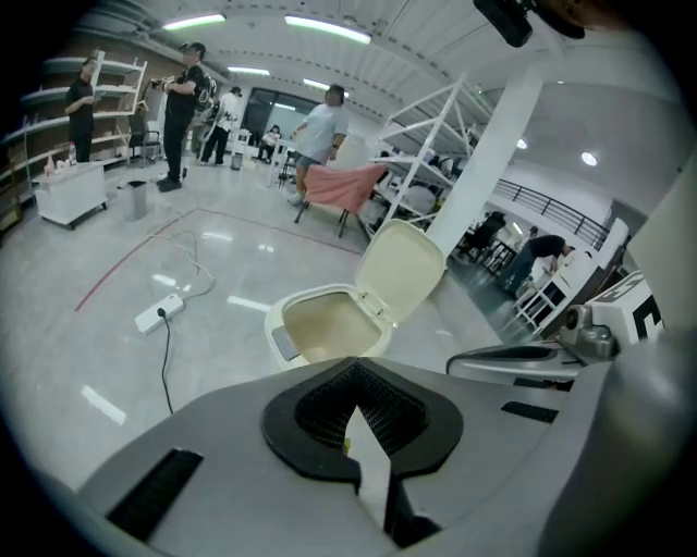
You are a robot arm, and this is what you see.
Please tell me the depth of the spot at pixel [449, 147] as seen from the camera. I need it in cm. Just the number. 135
How far is the spot at pixel [454, 236] from where the picture was taken? I need it in cm. Just the number. 137
Estimate how far from the lens the spot at pixel [388, 208] is. I need it in cm. Just the number. 222
